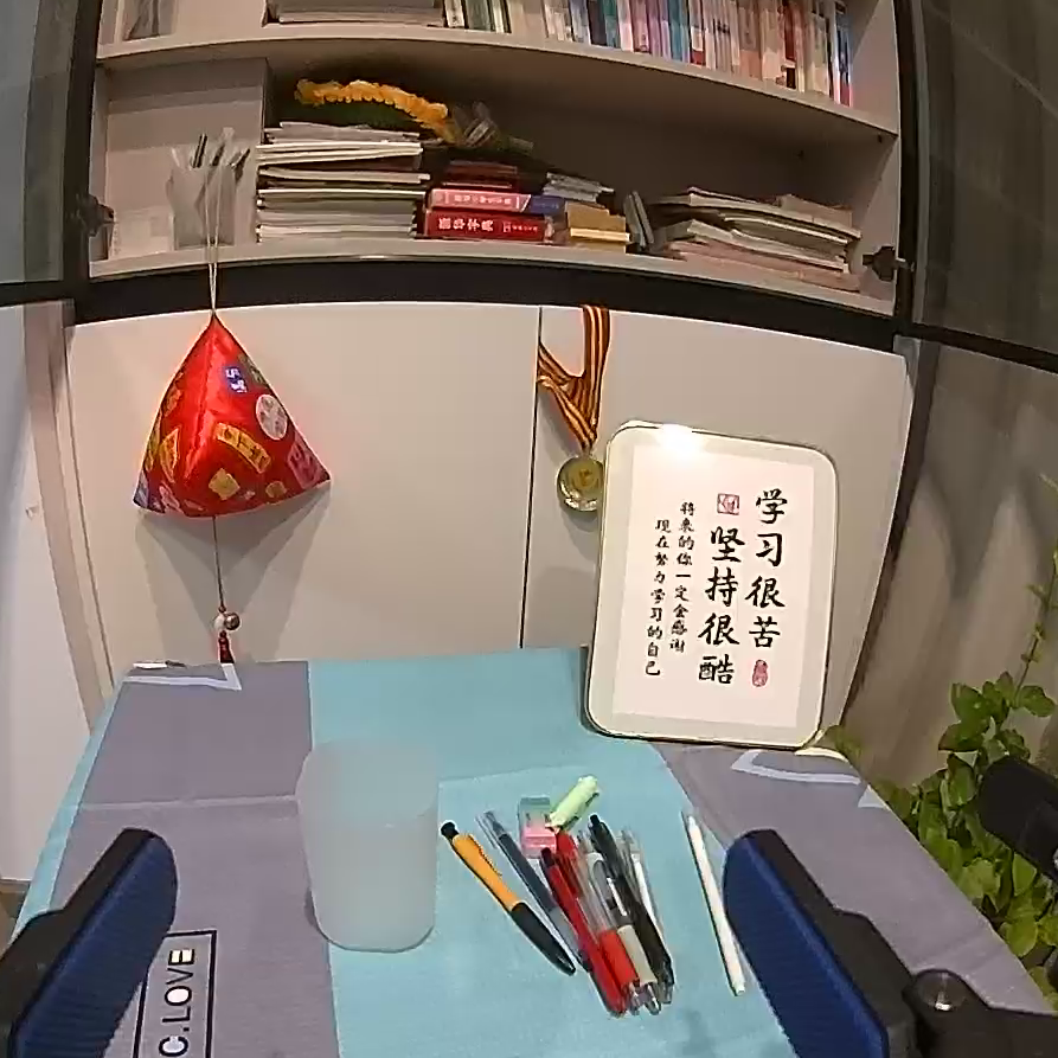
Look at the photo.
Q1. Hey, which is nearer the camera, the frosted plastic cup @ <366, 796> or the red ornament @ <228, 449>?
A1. the frosted plastic cup

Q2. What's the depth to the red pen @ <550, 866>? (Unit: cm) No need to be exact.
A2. 41 cm

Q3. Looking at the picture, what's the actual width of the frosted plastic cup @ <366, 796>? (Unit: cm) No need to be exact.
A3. 6 cm

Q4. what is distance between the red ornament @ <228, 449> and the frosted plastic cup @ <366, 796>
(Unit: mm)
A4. 382 mm

